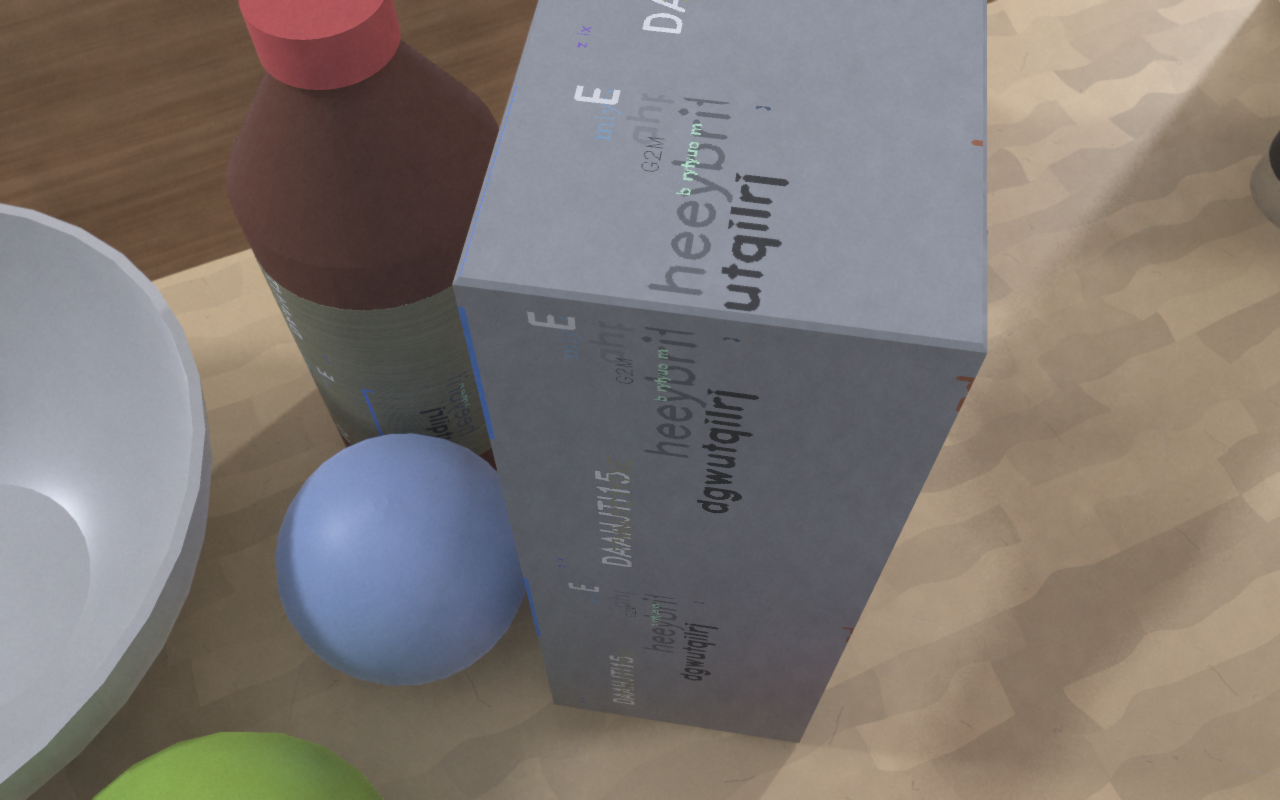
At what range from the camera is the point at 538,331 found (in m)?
0.15

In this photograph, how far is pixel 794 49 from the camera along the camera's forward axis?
0.17 meters

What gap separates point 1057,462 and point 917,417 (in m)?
0.22

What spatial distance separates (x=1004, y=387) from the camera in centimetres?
36.6

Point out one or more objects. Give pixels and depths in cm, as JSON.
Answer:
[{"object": "bottle", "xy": [364, 213], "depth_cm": 24.5}]

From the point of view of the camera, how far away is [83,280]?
32.0cm

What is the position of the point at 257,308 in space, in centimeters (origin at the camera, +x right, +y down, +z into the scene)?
(-13.1, -3.1, 38.3)

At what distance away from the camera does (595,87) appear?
16.2 cm

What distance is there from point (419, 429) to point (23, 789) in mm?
127

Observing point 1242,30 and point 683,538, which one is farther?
point 1242,30

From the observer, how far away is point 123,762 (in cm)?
30.5

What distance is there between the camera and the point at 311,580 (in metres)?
0.27

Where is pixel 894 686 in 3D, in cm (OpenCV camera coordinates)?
(7.2, 8.1, 31.6)

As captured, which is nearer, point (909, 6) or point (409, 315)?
point (909, 6)

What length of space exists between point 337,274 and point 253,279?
0.501 feet

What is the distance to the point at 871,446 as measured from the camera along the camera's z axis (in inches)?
6.44

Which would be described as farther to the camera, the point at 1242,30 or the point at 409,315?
the point at 1242,30

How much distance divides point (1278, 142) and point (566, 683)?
0.31 m
